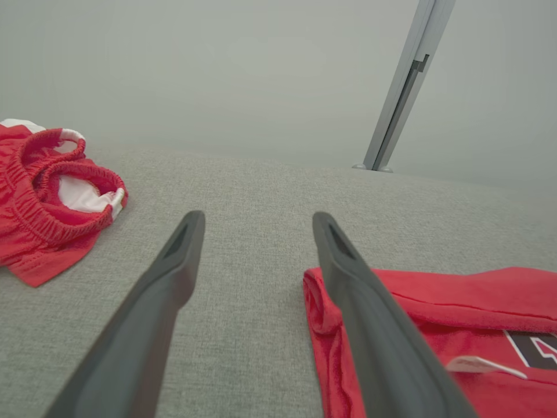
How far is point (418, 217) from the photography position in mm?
313

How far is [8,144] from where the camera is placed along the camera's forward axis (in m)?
0.239

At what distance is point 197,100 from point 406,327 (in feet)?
2.147

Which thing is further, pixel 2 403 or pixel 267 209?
pixel 267 209

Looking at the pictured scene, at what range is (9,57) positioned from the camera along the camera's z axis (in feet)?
1.821

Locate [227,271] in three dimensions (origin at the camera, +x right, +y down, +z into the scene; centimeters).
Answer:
(-3.8, 4.7, 21.3)

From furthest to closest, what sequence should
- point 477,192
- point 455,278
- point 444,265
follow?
1. point 477,192
2. point 444,265
3. point 455,278

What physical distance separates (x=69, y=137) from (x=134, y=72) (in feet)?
1.370

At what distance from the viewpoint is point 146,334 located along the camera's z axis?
0.062m

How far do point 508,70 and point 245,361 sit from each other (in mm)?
771

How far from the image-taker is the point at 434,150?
2.319 ft

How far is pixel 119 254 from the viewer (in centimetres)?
21.2

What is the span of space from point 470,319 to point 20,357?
0.887 ft

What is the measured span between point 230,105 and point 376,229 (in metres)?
0.477

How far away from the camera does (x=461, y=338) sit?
0.611 feet

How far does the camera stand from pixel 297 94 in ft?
2.032

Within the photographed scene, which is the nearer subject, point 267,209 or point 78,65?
point 267,209

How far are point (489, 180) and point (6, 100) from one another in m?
1.218

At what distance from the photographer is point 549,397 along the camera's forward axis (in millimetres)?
161

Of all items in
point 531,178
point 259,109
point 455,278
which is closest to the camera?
point 455,278

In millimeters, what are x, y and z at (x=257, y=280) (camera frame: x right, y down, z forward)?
(-15, 52, 211)

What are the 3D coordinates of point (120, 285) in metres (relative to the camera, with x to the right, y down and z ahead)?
(-0.109, 0.053, 0.191)

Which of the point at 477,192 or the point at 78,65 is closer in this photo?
the point at 477,192
